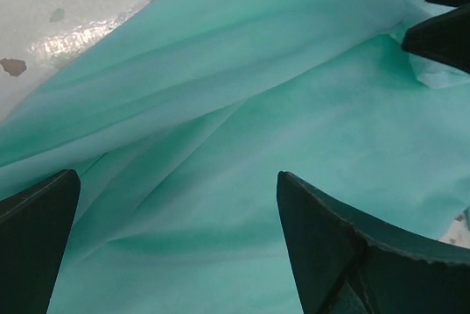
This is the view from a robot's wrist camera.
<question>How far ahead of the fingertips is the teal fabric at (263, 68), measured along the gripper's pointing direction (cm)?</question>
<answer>9.2 cm</answer>
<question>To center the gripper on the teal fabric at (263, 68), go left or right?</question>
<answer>right</answer>
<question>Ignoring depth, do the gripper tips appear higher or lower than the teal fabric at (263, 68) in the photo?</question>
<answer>lower</answer>
